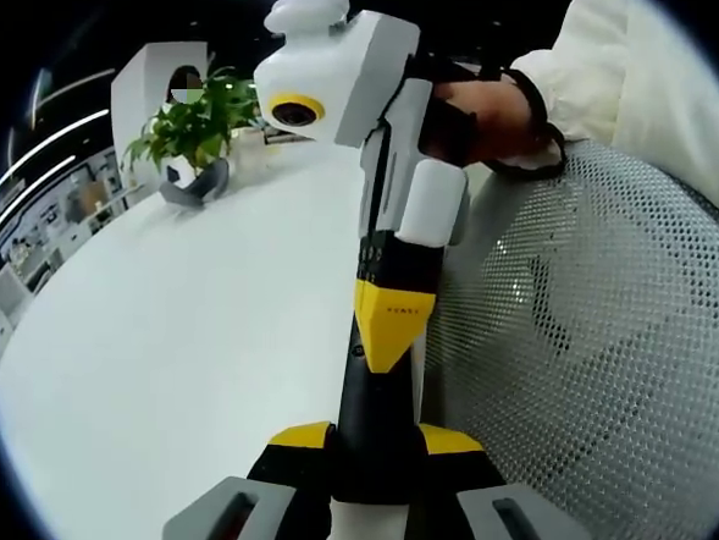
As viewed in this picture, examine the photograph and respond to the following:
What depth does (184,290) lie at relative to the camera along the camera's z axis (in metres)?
0.239

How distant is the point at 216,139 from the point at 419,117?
0.589 m

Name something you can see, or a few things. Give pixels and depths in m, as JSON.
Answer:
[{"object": "white round table", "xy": [182, 324], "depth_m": 0.197}, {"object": "black remote control", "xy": [370, 391], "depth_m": 0.099}, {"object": "potted plant", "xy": [192, 128], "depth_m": 0.437}]

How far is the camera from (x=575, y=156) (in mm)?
117

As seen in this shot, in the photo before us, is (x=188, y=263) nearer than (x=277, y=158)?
Yes

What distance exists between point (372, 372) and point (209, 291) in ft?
0.686

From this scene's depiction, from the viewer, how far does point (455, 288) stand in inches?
7.62

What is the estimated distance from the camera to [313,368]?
0.160 m

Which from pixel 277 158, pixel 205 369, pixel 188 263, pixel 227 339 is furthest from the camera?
pixel 277 158

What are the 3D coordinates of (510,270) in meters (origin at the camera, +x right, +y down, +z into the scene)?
(0.100, -0.001, 0.151)

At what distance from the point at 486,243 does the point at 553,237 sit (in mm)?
59

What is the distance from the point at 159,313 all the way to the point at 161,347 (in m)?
0.056

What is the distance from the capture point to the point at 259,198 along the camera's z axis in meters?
0.467

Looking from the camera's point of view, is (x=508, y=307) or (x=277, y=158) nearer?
(x=508, y=307)

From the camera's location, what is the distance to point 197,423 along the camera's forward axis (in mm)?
121

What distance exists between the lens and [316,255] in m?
0.274

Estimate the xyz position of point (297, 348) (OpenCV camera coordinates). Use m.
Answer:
(-0.045, 0.055, 0.173)

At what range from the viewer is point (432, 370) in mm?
174
